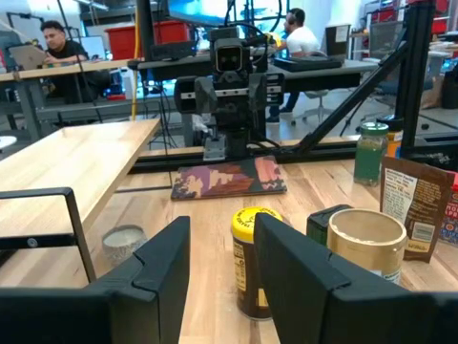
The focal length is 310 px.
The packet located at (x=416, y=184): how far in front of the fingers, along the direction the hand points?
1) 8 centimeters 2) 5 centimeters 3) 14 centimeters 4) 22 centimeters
4) 22 centimeters
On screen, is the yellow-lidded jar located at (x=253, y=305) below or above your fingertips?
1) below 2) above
1) below
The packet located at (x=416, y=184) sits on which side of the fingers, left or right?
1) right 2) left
1) right
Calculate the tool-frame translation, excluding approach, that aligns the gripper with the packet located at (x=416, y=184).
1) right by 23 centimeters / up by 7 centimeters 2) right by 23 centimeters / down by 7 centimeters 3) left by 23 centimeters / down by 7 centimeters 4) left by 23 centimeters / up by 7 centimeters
2) right by 23 centimeters / down by 7 centimeters
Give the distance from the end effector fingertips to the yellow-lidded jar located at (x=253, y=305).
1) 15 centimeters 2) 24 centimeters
2) 24 centimeters
